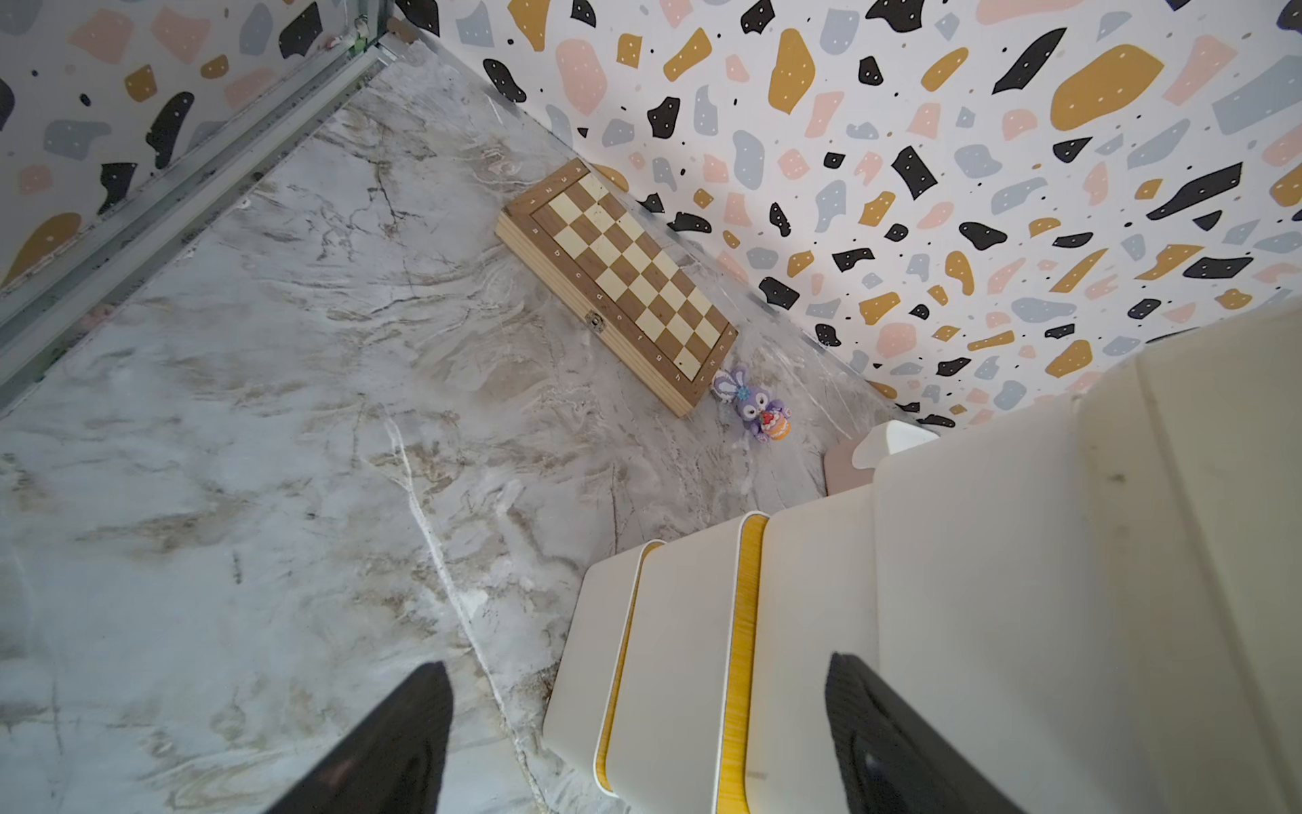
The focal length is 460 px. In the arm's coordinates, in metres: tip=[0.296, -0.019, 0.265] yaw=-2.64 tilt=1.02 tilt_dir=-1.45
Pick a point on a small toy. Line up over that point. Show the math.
Small toy: at (761, 411)
Going straight down, the gripper lands at: (441, 664)
Gap right in the picture ~ 0.276 m
Gap up in the picture ~ 0.222 m
Picture right, in the arm's axes = (cos(yaw), sin(yaw)) = (cos(-2.64), sin(-2.64)) = (-0.877, -0.481)
Picture up, in the arm's axes = (-sin(yaw), cos(yaw)) = (0.481, -0.877)
Move = gap right * picture right + gap up * picture up = 0.276 * (-0.877, -0.481) + 0.222 * (0.481, -0.877) = (-0.135, -0.327) m
New position = tip + move = (0.296, -0.019) + (-0.135, -0.327) = (0.161, -0.346) m
Distance to move = sqrt((-0.135)**2 + (-0.327)**2) = 0.354 m
Lined up before the move (within 0.02 m)? 0.354 >= 0.02, so no
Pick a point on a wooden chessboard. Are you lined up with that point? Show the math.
Wooden chessboard: at (567, 227)
Going straight down, the gripper lands at: (441, 664)
Gap right in the picture ~ 0.044 m
Gap up in the picture ~ 0.338 m
Picture right, in the arm's axes = (cos(yaw), sin(yaw)) = (cos(-2.64), sin(-2.64)) = (-0.877, -0.481)
Picture up, in the arm's axes = (-sin(yaw), cos(yaw)) = (0.481, -0.877)
Move = gap right * picture right + gap up * picture up = 0.044 * (-0.877, -0.481) + 0.338 * (0.481, -0.877) = (0.124, -0.318) m
New position = tip + move = (0.296, -0.019) + (0.124, -0.318) = (0.420, -0.337) m
Distance to move = sqrt(0.124**2 + (-0.318)**2) = 0.341 m
Lined up (within 0.02 m)? 0.341 >= 0.02, so no
